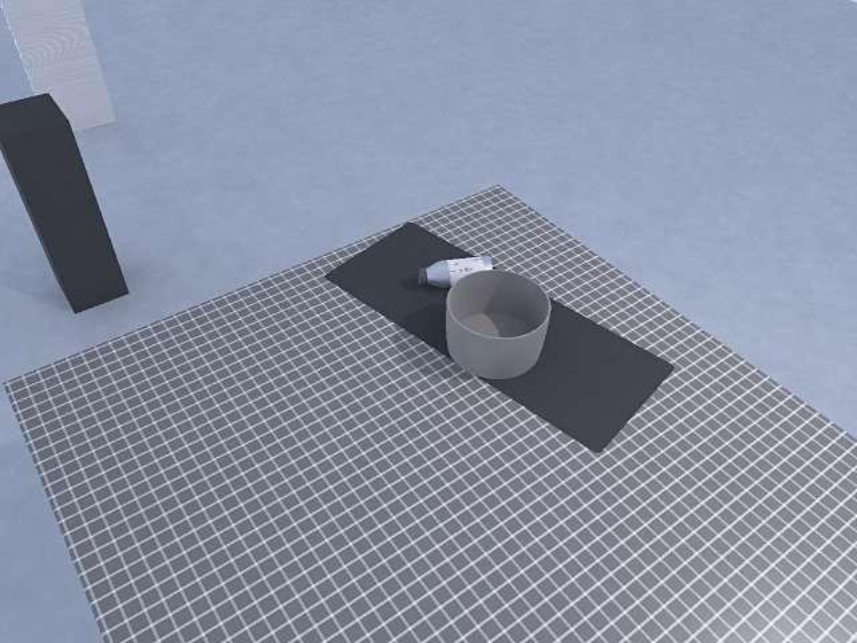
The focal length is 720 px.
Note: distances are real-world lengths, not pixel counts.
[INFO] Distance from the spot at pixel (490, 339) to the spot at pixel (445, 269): 237 millimeters
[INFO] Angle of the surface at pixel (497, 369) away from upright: 5°
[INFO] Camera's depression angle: 43°
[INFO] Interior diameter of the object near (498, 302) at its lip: 162 millimeters
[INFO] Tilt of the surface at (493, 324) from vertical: 90°
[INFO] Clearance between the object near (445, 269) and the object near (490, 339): 62 millimeters
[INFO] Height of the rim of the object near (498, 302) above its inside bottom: 94 millimeters
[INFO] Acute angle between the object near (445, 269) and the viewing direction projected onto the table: 78°
